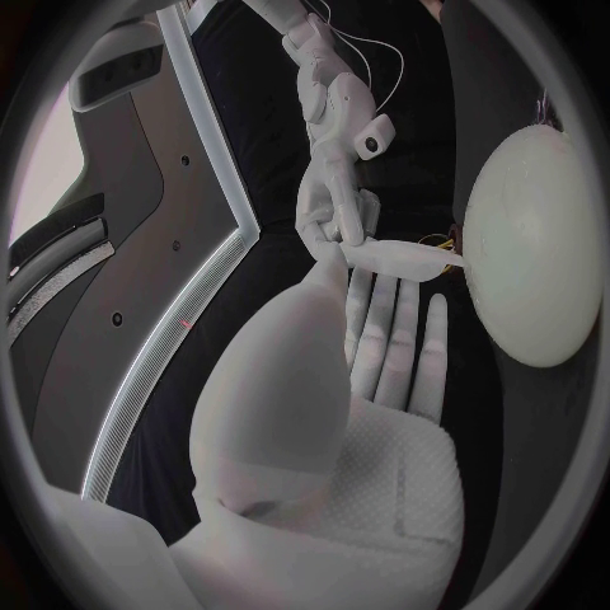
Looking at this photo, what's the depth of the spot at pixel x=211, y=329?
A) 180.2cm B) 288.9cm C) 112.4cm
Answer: C
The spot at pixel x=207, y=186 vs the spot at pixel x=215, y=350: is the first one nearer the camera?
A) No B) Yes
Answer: A
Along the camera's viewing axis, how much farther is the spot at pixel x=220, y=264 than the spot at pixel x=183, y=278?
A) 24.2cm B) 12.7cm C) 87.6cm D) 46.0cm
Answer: A
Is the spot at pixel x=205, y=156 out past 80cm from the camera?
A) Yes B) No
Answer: A
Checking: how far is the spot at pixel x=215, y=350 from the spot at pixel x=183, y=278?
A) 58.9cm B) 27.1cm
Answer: A
